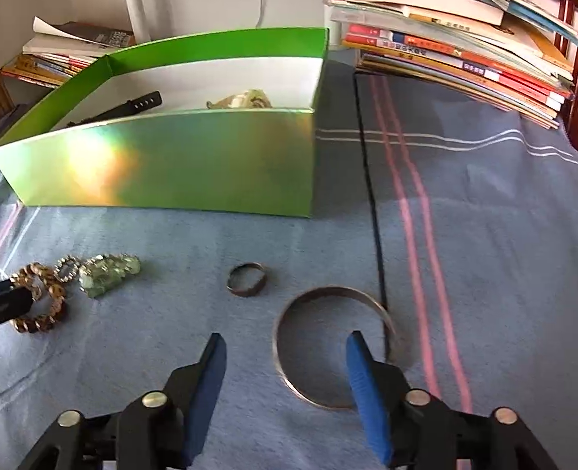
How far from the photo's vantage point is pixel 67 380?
12.3cm

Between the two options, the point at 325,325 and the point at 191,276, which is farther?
the point at 191,276

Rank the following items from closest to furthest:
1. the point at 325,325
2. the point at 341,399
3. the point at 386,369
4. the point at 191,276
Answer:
1. the point at 386,369
2. the point at 341,399
3. the point at 325,325
4. the point at 191,276

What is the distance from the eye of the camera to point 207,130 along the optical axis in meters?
0.145

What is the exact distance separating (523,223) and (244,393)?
217 mm

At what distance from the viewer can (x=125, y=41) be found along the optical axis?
43.6 centimetres

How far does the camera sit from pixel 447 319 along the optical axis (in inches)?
5.57

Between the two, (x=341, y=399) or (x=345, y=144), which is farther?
(x=345, y=144)

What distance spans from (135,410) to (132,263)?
119mm

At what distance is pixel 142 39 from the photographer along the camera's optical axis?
1.449ft

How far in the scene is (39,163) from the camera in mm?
172

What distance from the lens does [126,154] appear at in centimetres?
16.1

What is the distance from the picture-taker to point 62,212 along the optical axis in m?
0.208

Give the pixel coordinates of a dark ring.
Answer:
(248, 280)

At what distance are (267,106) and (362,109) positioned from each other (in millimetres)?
101

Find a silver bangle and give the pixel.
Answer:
(335, 345)

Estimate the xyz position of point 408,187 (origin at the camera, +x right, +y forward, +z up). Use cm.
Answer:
(8.2, 20.1, 3.4)

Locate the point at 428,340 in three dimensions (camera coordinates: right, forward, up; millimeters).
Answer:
(69, 135, -51)

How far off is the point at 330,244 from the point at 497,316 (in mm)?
107
